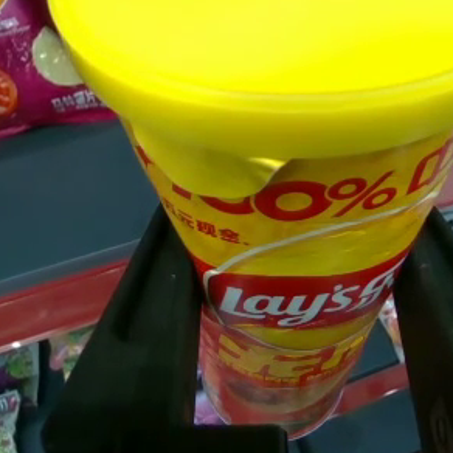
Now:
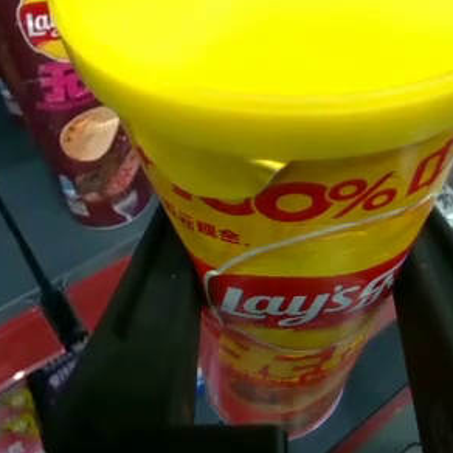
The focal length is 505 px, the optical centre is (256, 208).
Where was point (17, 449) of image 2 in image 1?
hidden
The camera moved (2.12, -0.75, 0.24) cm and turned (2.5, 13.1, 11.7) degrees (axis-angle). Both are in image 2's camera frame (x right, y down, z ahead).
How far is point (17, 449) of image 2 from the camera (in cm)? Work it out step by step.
Same point in image 1: hidden, so can't triangulate
Depth ≈ 61.3 cm
